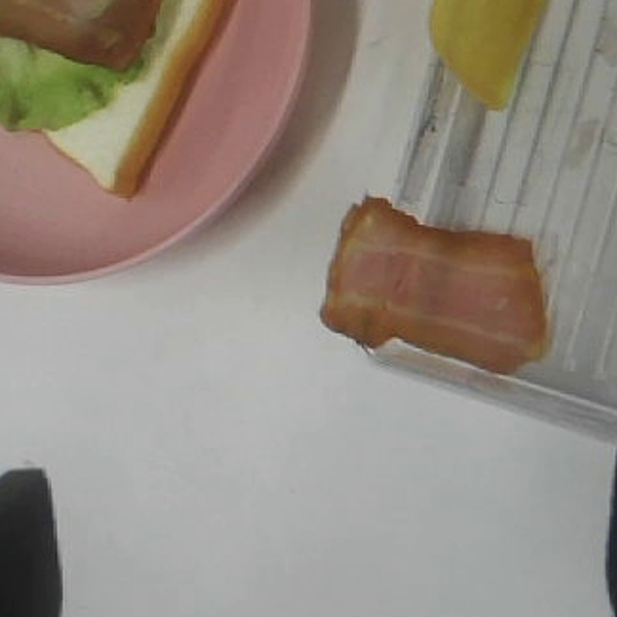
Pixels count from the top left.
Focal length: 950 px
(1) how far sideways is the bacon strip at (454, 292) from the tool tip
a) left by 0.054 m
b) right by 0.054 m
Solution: b) right by 0.054 m
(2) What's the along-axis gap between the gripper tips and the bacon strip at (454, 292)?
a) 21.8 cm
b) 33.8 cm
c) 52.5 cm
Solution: a) 21.8 cm
